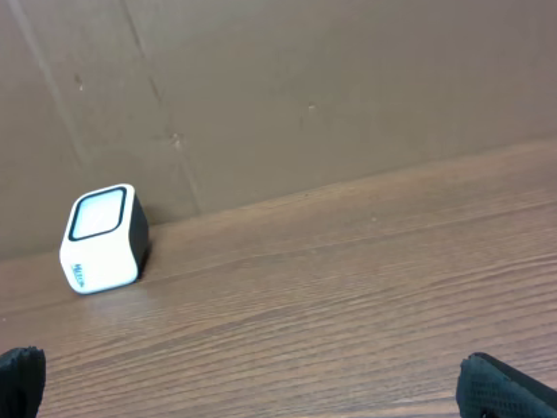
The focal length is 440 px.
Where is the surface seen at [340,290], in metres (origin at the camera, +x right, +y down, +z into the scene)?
(0.058, 0.077, 0.415)

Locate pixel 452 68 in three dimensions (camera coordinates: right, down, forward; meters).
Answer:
(0.217, -0.177, 0.562)

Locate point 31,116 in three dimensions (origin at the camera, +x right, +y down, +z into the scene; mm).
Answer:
(-352, -132, 601)

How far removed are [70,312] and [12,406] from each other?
467 mm

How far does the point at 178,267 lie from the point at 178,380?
0.188 m

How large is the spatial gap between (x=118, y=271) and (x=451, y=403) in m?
0.382

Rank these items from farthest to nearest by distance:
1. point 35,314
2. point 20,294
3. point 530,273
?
point 20,294
point 35,314
point 530,273

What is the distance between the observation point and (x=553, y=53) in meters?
0.553

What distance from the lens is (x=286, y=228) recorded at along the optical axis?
0.549 meters

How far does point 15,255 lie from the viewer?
0.704 meters

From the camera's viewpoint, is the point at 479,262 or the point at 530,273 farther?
the point at 479,262

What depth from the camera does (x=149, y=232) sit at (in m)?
0.603

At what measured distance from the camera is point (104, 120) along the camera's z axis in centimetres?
60.3

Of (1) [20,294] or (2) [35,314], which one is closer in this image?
(2) [35,314]

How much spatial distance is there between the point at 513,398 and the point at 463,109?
0.569 m

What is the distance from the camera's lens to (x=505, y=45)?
0.550 metres

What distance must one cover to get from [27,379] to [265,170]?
0.551 meters

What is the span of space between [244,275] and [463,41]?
0.388 meters

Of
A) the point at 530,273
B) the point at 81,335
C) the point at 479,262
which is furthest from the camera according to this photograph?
the point at 81,335

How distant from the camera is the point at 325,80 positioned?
0.571 metres

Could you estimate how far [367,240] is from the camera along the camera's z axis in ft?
1.568

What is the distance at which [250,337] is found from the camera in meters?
0.384

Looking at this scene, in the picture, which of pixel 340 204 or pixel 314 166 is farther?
pixel 314 166
